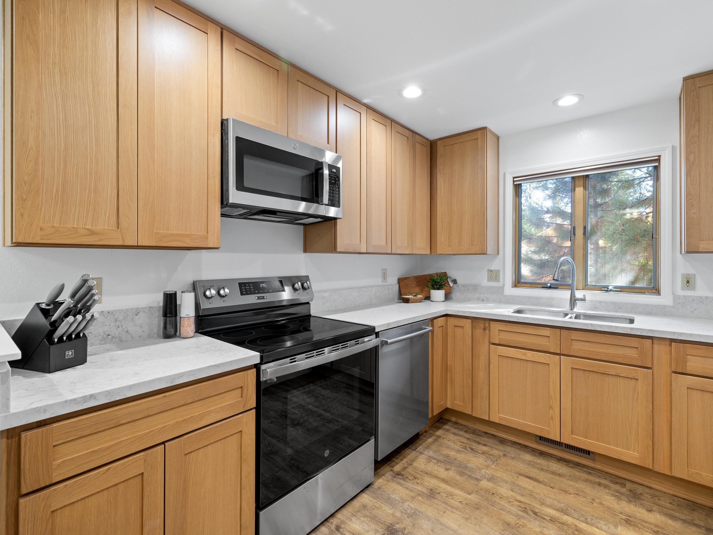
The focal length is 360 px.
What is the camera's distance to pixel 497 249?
307 centimetres

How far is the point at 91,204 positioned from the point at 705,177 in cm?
306

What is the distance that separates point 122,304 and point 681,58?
3096 millimetres

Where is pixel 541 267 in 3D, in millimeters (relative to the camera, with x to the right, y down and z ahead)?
(1552, -2, 2950)

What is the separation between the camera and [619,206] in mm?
2593

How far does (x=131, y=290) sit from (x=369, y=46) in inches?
65.5

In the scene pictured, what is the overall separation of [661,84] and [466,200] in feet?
4.58

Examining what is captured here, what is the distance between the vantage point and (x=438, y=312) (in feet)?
8.66

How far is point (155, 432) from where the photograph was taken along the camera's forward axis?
1.18 m

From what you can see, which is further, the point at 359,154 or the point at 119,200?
the point at 359,154

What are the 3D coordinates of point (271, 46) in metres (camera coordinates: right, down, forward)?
(-0.43, -1.14, 1.87)

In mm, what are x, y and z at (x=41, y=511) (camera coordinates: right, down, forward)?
(-830, 644, 981)

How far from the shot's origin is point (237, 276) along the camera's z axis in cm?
210

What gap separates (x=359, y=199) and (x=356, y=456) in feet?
5.08

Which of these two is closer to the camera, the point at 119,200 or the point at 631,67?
the point at 119,200

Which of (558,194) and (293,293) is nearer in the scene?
(293,293)

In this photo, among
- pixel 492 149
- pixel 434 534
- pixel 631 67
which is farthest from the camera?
pixel 492 149

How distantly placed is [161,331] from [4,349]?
2.76 ft

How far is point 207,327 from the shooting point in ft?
6.10

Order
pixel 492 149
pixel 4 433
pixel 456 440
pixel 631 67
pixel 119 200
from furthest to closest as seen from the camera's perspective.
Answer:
1. pixel 492 149
2. pixel 456 440
3. pixel 631 67
4. pixel 119 200
5. pixel 4 433

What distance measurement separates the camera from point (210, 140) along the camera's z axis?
1655 mm

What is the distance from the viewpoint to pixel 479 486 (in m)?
2.00

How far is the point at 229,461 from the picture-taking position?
4.49 feet
